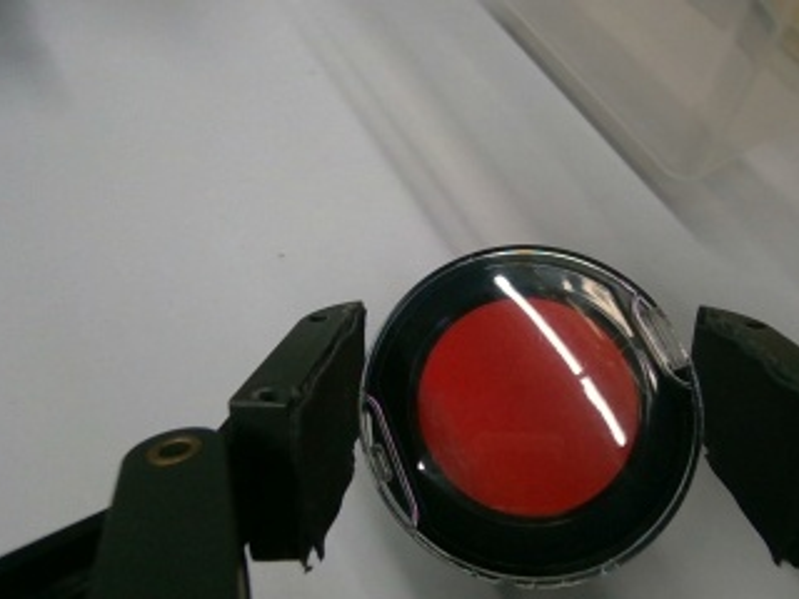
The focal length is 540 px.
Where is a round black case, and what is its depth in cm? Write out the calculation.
Location: (530, 413)
Endpoints: (363, 416), (700, 416)
Span in the image = 700 - 363 = 337 px
Physical span ≈ 5.0 cm
Distance = focal length × physical span / span in the image = 540 × 5.0 / 337 = 8.0 cm
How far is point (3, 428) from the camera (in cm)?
13.7
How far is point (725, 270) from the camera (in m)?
0.154
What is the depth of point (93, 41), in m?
0.197
